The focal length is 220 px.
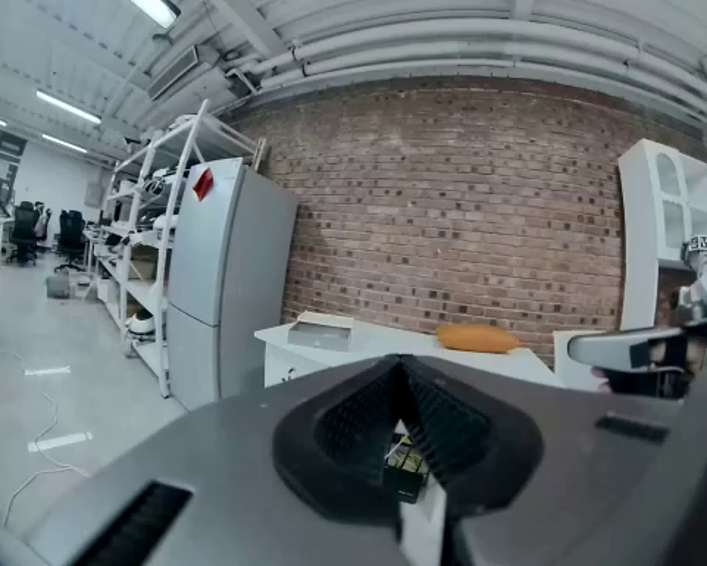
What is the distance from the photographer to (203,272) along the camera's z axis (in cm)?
106.2

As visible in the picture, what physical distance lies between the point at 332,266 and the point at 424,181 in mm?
782

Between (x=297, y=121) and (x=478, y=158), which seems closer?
(x=478, y=158)

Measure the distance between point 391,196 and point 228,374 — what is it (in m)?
1.384

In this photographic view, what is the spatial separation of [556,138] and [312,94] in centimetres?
192.5

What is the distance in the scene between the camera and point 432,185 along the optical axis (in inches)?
45.60

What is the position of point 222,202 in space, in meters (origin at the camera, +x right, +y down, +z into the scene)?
(-0.662, -0.377, 1.006)

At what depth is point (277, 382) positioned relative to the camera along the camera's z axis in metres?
0.956

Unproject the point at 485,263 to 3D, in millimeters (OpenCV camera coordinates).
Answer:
(712, -89, 1062)

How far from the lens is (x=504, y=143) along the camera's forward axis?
960mm

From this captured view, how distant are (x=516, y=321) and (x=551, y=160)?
98.3cm

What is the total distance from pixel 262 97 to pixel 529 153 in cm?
245.7

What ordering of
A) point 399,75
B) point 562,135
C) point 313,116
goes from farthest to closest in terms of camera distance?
1. point 313,116
2. point 399,75
3. point 562,135

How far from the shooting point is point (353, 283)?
1380mm

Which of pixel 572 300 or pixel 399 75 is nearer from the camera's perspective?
pixel 572 300

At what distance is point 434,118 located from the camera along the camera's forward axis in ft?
3.693

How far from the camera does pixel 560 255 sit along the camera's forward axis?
34.79 inches

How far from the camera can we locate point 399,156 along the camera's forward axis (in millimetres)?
1232

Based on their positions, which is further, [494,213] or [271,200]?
[271,200]

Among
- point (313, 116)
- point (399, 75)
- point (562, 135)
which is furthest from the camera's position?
point (313, 116)

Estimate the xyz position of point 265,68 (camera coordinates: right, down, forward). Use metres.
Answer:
(-0.774, -1.611, 1.232)

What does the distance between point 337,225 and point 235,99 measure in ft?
6.034

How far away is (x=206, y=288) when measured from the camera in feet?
3.462
